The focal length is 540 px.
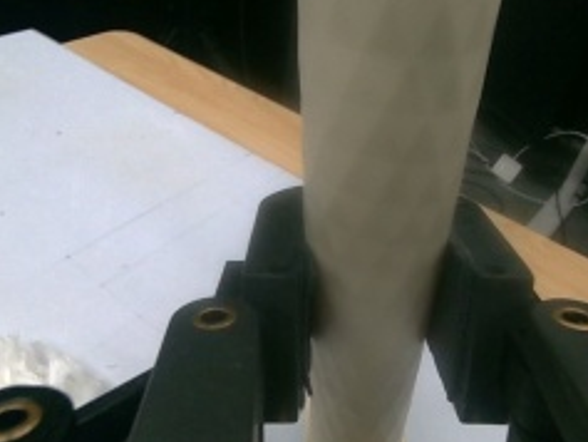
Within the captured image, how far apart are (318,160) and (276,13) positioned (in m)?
1.42

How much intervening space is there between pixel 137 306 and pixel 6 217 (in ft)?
0.34

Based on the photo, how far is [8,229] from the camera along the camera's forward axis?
311 millimetres

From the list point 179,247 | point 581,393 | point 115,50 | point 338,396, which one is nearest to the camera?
point 581,393

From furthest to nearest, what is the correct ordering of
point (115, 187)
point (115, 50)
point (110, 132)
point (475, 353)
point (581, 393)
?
point (115, 50), point (110, 132), point (115, 187), point (475, 353), point (581, 393)

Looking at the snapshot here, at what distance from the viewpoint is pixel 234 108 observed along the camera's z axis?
47.8 cm

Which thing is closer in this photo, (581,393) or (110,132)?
(581,393)

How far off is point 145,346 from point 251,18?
128.1 cm

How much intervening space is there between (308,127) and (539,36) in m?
1.70

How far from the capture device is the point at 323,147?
0.07m

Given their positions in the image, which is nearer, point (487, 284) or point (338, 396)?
point (487, 284)

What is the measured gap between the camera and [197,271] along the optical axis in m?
0.30

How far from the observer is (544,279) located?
35.1 cm

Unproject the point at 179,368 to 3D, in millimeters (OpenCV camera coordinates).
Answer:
(-13, 17, 62)

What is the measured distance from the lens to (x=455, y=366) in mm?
82

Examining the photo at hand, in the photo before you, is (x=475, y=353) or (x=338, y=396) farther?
(x=338, y=396)

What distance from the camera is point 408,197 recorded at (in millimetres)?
75

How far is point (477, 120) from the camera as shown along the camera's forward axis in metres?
1.83

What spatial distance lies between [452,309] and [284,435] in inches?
6.85

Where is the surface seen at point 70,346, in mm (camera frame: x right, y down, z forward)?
(-104, 59, 258)

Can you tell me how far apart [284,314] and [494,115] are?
1.85 m

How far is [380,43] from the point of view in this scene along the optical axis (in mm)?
62

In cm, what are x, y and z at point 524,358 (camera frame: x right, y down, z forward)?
(3.1, 1.8, 7.1)
